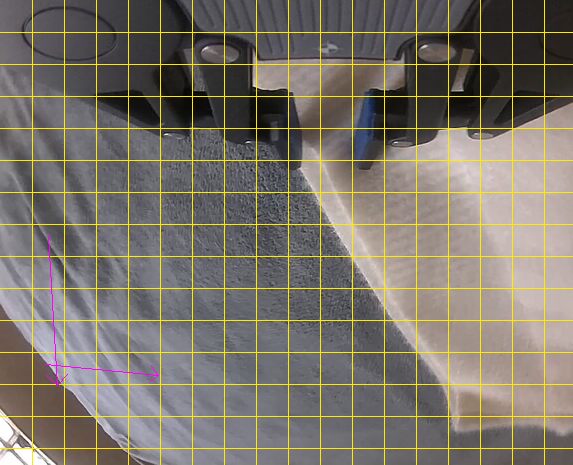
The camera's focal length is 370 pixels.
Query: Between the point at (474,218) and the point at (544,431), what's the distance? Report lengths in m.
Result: Looks like 0.229 m.
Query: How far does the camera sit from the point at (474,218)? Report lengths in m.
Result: Its depth is about 0.135 m.
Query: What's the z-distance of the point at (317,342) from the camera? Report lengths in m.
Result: I'd say 0.250 m.
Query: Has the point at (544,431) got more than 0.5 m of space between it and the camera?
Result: no
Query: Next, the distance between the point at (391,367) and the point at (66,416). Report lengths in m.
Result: About 1.414 m apart.
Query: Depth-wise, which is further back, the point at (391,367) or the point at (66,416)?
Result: The more distant is the point at (66,416).
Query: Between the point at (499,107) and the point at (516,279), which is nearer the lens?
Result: Going with the point at (499,107).
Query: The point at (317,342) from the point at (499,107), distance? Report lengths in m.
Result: About 0.210 m.
